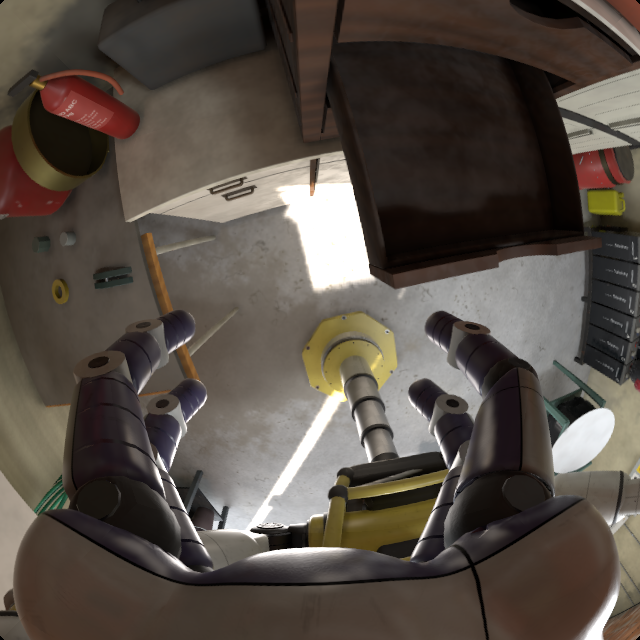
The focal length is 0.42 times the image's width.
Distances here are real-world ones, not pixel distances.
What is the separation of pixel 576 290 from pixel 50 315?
3.395 m

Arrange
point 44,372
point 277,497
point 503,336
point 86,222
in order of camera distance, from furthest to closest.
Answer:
point 277,497 → point 503,336 → point 44,372 → point 86,222

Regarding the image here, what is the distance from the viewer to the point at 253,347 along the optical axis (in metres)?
1.617

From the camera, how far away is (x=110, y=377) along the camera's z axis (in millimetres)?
84

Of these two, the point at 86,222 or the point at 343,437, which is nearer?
the point at 86,222

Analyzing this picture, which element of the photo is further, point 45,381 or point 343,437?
point 343,437

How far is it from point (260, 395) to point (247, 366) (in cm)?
22.5

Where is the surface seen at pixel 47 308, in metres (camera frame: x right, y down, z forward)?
(-1.056, -0.045, 0.670)

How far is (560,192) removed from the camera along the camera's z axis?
1.125 ft

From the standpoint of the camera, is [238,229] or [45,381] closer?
[45,381]

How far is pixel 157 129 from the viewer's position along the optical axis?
49.4cm

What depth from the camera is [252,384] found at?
169.2 cm

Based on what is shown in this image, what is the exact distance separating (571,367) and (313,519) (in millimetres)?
2795

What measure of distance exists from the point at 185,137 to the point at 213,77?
0.187 metres

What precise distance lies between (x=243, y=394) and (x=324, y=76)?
1.747m

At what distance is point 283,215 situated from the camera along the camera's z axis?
140.1 cm

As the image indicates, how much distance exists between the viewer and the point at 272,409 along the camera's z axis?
5.755 feet

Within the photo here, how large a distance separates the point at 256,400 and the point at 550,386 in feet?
8.560

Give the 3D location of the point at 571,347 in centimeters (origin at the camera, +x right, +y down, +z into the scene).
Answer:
(234.8, 25.7, 175.1)

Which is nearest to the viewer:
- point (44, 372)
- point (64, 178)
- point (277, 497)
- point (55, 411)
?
point (64, 178)

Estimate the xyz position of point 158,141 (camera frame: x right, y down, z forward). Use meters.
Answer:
(-0.417, -0.461, 0.506)

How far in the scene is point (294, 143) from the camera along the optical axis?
53.5 centimetres

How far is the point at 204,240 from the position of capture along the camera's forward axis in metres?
1.256
